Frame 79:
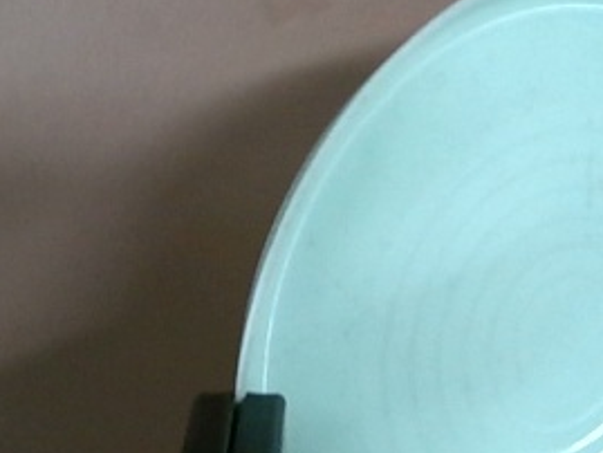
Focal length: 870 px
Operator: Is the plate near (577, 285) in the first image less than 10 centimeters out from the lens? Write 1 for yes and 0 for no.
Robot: 0
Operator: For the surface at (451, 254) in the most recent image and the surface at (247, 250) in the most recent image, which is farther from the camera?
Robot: the surface at (247, 250) in the most recent image
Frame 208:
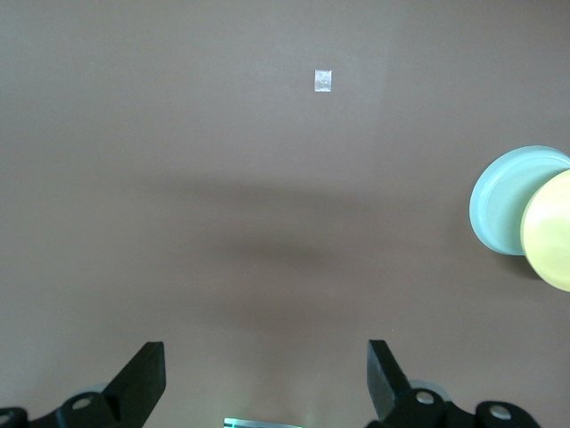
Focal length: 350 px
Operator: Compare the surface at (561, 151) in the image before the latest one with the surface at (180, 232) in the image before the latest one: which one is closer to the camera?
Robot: the surface at (561, 151) in the image before the latest one
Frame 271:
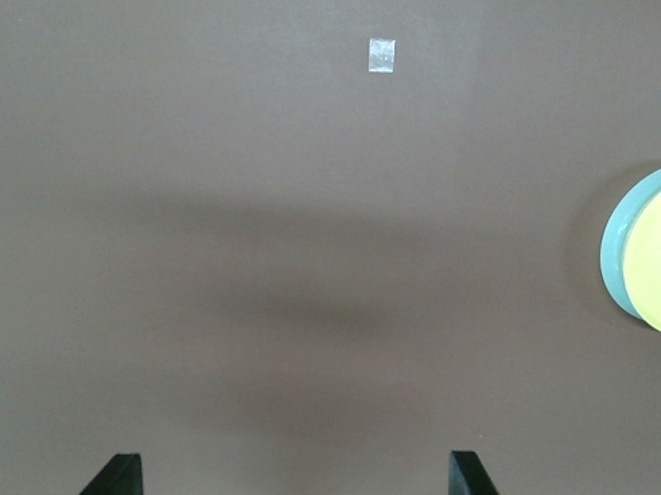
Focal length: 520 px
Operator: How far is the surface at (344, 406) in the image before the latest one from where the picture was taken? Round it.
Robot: 67 centimeters
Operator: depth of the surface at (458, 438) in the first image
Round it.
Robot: 21 centimeters
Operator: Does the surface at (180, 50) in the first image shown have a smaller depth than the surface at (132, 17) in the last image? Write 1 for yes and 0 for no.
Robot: 1
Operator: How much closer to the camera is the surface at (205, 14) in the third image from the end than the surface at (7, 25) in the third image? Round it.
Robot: 22 centimeters
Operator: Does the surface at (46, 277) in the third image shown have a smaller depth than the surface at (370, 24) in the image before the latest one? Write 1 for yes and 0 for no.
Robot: 0
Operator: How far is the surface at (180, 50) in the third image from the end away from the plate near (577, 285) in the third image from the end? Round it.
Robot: 14 centimeters
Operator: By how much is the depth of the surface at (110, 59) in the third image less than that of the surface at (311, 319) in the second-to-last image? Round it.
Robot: 12 centimeters
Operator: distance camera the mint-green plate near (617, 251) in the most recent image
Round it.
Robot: 53 centimeters
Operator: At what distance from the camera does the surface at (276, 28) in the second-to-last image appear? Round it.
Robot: 48 centimeters
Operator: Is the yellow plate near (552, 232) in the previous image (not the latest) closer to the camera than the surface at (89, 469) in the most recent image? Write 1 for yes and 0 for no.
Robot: 1
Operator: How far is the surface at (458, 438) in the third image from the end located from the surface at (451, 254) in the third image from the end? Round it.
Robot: 4 centimeters
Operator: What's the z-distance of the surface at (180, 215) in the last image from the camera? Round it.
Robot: 54 centimeters
